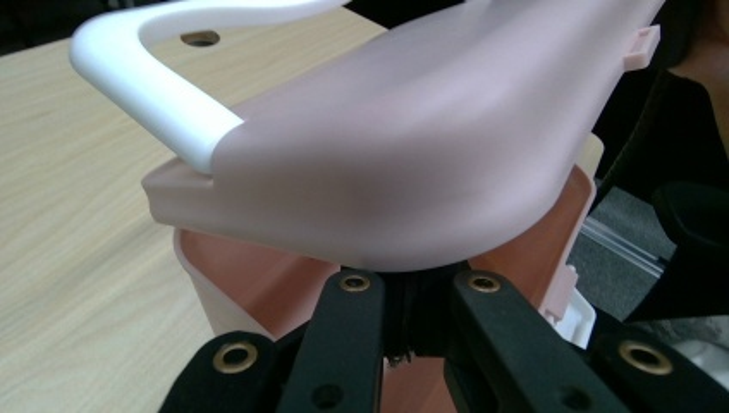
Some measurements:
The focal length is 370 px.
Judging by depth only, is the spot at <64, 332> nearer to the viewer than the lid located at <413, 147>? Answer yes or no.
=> No.
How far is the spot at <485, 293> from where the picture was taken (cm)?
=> Approximately 7.1 cm.
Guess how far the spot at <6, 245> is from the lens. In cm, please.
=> Approximately 27.6 cm.
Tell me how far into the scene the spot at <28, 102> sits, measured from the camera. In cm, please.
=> Approximately 37.1 cm.
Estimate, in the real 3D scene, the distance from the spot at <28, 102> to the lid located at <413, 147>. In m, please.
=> Approximately 0.465 m.
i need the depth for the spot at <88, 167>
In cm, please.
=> Approximately 33.3 cm.
